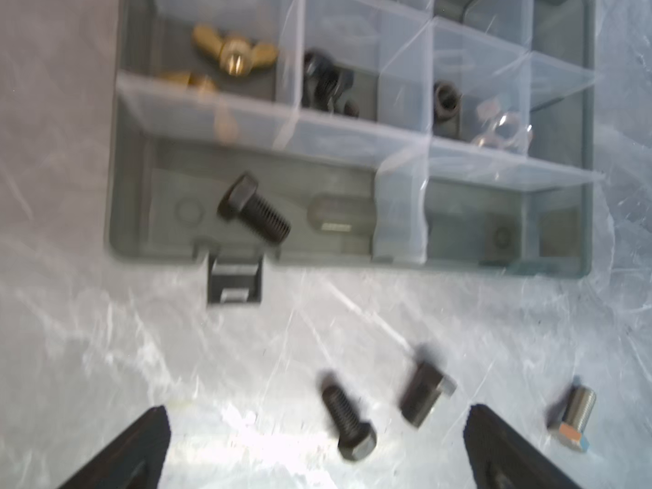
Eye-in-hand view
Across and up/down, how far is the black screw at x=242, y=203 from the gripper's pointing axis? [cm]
You'd move 3.9 cm to the left and 3.3 cm up.
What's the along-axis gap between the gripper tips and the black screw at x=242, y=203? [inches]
3.8 in.
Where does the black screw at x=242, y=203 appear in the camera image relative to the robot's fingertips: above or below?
The black screw at x=242, y=203 appears above the robot's fingertips in the camera image.
